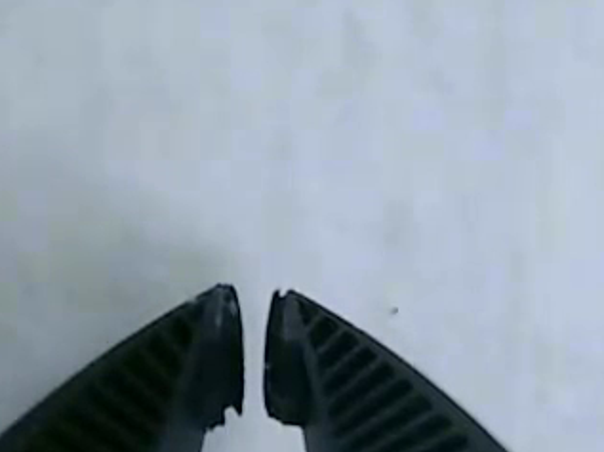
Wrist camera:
From the viewpoint of this photo, point (561, 163) is 14.9 centimeters away.
Relative to the camera, point (366, 201) sits at a depth of 14.2 centimeters.
The direct distance between point (366, 201) and point (561, 163) works out to 3.5 centimeters.
For point (208, 130) versus point (206, 390), the deeper object is point (208, 130).
